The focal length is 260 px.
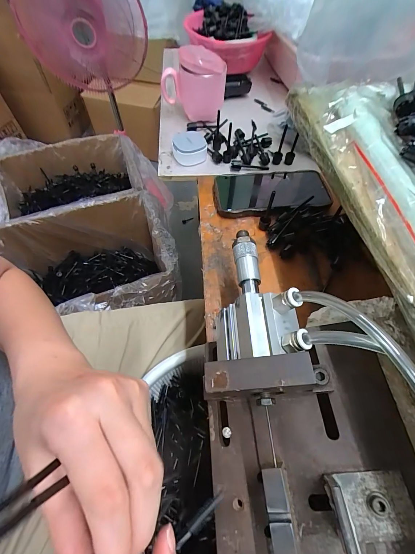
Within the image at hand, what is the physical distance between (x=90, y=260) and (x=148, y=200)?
29.7 cm

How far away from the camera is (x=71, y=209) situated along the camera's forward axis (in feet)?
2.38

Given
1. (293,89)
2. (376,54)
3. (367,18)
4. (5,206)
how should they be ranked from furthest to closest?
(5,206) > (376,54) > (367,18) > (293,89)

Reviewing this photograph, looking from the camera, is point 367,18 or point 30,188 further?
point 30,188

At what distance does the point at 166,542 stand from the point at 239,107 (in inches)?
24.91

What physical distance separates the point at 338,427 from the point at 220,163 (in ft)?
1.29

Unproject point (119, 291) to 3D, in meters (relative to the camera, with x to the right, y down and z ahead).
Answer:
(-0.204, 0.033, 0.594)

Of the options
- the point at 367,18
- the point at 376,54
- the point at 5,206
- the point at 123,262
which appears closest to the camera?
the point at 367,18

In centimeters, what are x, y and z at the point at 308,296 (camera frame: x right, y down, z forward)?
(7.1, 1.4, 18.1)

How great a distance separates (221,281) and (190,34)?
0.53 m

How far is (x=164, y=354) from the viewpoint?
440 mm

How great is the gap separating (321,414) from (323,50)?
460mm

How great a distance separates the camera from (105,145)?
0.93 metres

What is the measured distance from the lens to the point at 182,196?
4.581 feet

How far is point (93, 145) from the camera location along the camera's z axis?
3.015 ft

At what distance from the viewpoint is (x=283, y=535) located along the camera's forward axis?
0.513ft

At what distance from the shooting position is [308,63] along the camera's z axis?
14.68 inches

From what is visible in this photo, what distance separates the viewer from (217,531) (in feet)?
0.62

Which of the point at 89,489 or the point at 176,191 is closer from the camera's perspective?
the point at 89,489

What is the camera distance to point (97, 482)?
0.372 ft

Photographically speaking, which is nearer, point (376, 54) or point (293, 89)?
point (293, 89)

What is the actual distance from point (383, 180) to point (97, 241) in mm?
813

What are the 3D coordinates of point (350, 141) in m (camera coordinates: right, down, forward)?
(0.124, -0.118, 0.225)
